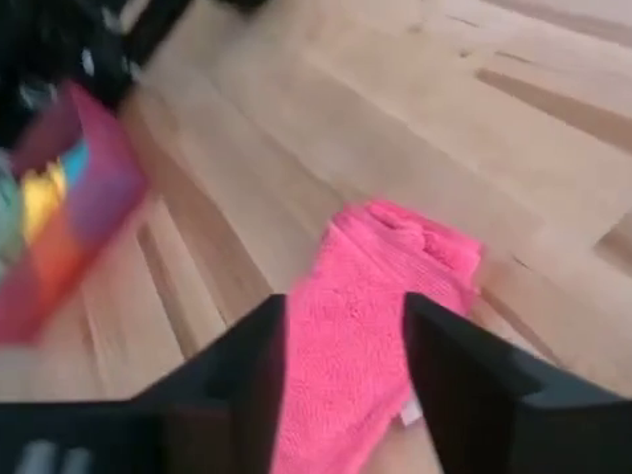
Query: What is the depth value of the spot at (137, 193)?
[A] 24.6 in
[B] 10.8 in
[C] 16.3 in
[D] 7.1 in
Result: [C]
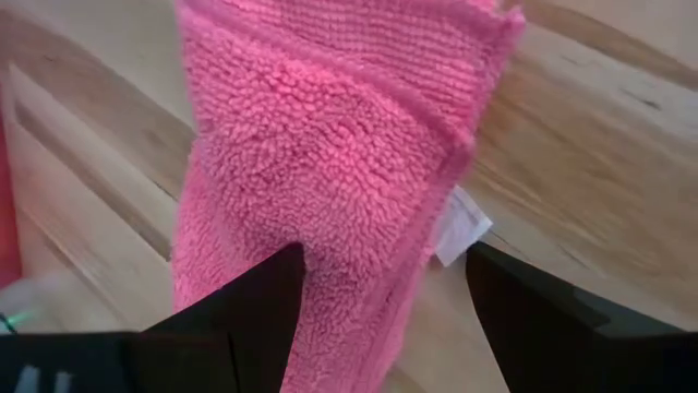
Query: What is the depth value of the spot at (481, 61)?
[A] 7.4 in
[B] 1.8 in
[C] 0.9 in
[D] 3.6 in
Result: [D]
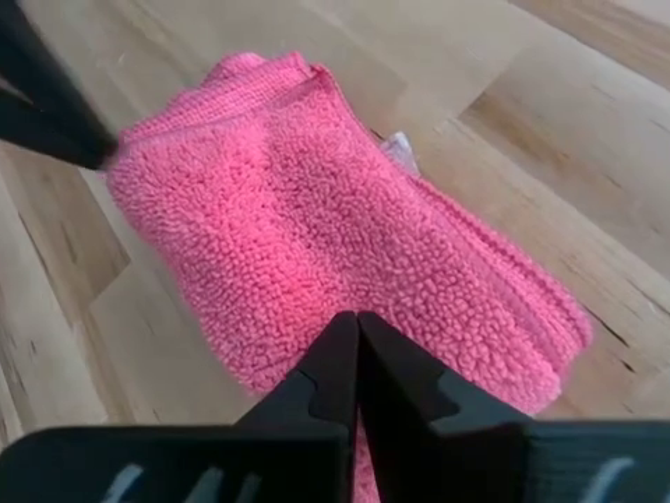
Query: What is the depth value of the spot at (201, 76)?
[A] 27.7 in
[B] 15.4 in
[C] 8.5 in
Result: [C]
